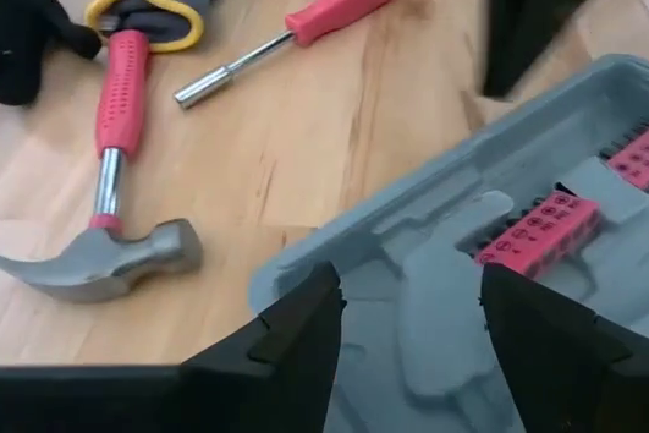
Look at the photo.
(1) hmm, the red-handled hammer located at (102, 210)... left of my hand or right? Reply in plain English.
Solution: To line up with the red-handled hammer located at (102, 210), the gripper must shift left.
(2) Should the TCP slide left or right to align with the red-handled driver located at (279, 38)? Reply in plain English.
Solution: Horizontally, the red-handled driver located at (279, 38) is offset from the gripper to the left.
(3) camera to the red-handled hammer located at (102, 210) distance pls
Reply in plain English.
Solution: From where the picture was taken, the red-handled hammer located at (102, 210) is about 17.6 cm away.
(4) Tell me the distance between the camera and the red-handled driver located at (279, 38). Reply in plain English.
Solution: Relative to the camera, the red-handled driver located at (279, 38) sits at a depth of 25.0 cm.
(5) Is moving up or moving down in the wrist cam view what aims the gripper at the red-handled driver located at (279, 38)? Reply in plain English.
Solution: From the wrist cam's viewpoint, getting the tool on the red-handled driver located at (279, 38) means going up.
